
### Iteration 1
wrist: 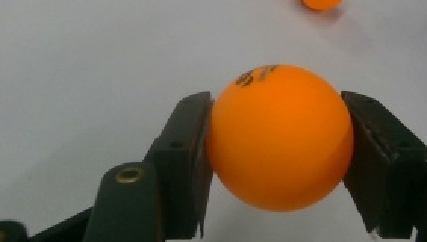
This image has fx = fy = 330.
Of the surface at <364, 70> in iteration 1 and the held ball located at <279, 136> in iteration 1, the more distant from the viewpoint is the surface at <364, 70> in iteration 1.

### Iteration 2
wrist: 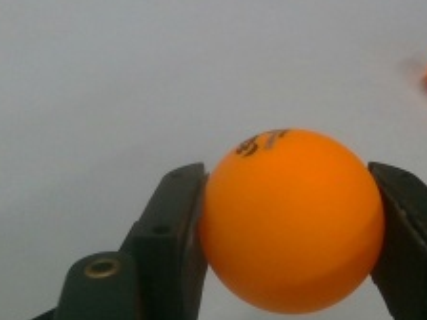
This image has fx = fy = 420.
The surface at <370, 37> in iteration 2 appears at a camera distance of thirteen inches.
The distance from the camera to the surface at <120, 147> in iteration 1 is six inches.
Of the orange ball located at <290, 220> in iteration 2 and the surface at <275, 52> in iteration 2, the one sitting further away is the surface at <275, 52> in iteration 2.
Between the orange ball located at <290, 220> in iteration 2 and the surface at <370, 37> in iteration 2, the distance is twelve inches.
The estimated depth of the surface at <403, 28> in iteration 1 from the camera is ten inches.
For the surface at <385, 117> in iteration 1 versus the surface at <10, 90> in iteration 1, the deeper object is the surface at <10, 90> in iteration 1.
